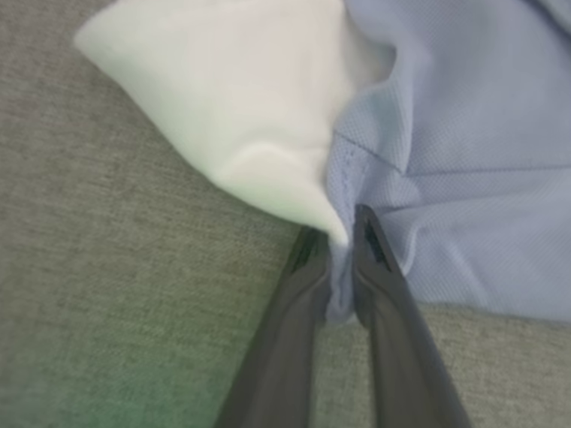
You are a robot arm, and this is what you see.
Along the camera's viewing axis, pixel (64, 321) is 0.09 m out.
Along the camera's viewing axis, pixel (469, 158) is 0.10 m out.
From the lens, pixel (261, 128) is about 0.09 m away.
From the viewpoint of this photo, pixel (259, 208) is 0.10 m away.
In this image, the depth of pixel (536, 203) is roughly 0.10 m.
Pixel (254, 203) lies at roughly 0.09 m from the camera.
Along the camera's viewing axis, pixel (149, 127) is 0.10 m out.
